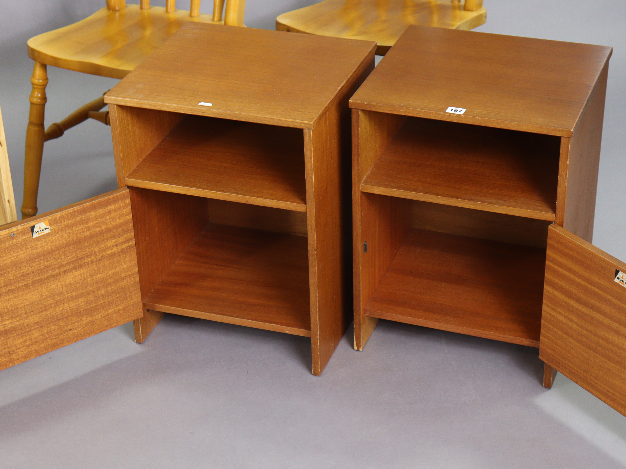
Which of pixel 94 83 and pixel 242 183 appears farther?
pixel 94 83

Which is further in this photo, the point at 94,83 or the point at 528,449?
the point at 94,83

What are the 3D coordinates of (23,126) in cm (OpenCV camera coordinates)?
(-87, -32, 264)

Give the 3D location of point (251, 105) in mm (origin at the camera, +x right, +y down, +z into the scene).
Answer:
(-107, -225, 1522)

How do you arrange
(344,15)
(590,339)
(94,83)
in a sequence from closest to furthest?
(590,339)
(344,15)
(94,83)

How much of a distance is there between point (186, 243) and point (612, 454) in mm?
996

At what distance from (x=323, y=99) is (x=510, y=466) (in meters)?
0.71

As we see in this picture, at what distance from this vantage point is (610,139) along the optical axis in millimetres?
2549

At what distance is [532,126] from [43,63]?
3.84 ft

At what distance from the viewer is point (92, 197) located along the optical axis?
200 centimetres

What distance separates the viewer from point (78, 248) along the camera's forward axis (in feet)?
5.27

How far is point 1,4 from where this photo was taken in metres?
2.93

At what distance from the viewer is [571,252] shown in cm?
145

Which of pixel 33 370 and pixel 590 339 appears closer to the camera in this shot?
pixel 590 339

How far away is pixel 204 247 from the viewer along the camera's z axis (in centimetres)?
198

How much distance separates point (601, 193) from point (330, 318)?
952 mm

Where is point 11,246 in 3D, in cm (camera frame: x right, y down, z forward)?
(-52, 2, 152)

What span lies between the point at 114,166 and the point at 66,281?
835 mm

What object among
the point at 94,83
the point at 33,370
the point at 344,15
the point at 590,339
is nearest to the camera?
the point at 590,339

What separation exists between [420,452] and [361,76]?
71 centimetres

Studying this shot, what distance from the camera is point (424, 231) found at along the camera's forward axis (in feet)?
6.57

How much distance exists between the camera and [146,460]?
152 cm

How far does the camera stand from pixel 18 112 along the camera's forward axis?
272 centimetres
